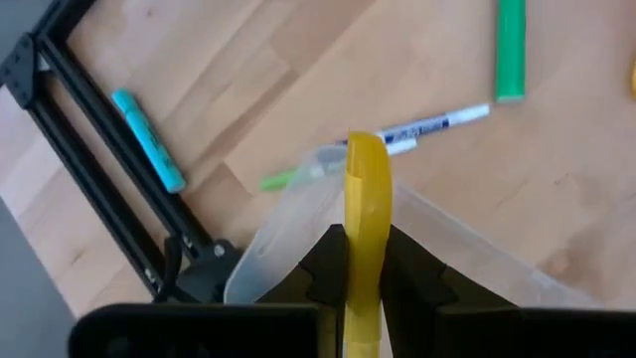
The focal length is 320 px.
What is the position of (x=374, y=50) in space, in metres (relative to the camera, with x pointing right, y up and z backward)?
(0.045, 0.111, -0.269)

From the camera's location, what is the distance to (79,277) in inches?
14.01

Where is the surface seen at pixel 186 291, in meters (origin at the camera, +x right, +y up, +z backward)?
(-0.124, -0.100, -0.295)

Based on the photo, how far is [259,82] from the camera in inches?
11.54

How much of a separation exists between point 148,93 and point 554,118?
359mm

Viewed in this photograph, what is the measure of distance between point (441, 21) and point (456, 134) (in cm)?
9.0

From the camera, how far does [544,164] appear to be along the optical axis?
0.237 metres

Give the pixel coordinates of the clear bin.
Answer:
(288, 239)

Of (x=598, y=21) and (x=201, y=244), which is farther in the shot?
(x=201, y=244)

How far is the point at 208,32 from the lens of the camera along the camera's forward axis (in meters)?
0.305

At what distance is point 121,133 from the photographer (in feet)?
1.059

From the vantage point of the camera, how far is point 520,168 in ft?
0.792

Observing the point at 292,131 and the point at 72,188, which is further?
the point at 72,188

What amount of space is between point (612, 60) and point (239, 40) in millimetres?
293

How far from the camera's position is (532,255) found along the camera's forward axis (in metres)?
0.241

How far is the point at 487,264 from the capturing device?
24.6 cm

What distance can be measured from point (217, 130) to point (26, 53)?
0.822ft

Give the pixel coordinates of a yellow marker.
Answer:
(365, 189)
